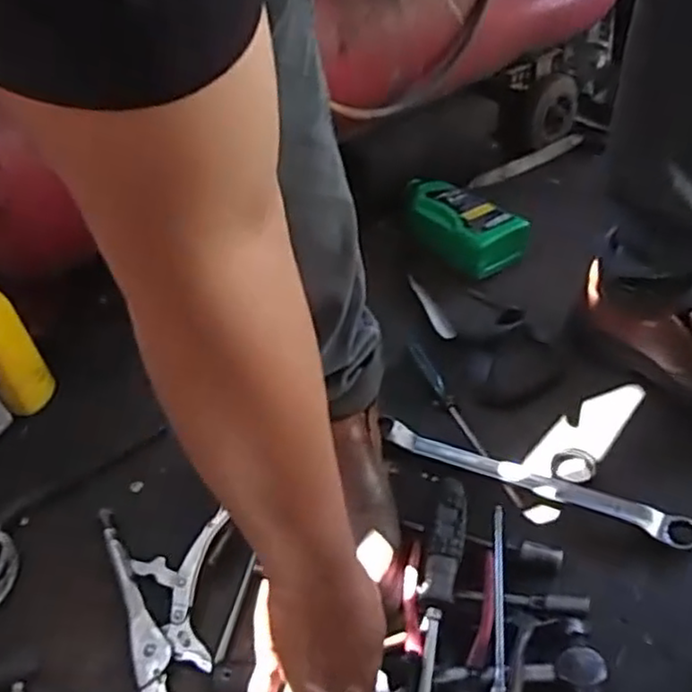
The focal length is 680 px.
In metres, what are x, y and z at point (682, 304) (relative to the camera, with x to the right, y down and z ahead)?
(0.337, -0.039, 0.687)

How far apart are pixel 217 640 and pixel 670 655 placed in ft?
1.256

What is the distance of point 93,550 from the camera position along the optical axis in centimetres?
68.1

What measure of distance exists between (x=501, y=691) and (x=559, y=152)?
0.949 m

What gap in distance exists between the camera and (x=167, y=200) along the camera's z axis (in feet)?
0.762

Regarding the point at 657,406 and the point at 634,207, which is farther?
the point at 657,406

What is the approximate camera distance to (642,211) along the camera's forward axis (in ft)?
2.025

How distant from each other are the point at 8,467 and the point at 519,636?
0.608m

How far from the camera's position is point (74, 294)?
2.958ft

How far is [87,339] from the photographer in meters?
0.877

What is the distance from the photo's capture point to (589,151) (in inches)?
46.39

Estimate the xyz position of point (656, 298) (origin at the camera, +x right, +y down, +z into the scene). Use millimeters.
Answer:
(304, -44, 672)

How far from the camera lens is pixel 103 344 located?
2.872 ft

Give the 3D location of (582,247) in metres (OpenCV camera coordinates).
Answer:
(0.392, -0.158, 1.148)

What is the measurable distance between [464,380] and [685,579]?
301 mm

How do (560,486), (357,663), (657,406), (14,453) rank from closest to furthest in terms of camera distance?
1. (357,663)
2. (560,486)
3. (657,406)
4. (14,453)

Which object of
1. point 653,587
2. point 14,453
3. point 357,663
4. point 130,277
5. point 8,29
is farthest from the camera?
point 14,453

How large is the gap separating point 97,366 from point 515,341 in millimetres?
519

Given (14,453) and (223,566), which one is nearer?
(223,566)

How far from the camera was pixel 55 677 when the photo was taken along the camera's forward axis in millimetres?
577

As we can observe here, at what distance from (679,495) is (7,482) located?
29.15 inches

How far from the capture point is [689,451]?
68.9 cm
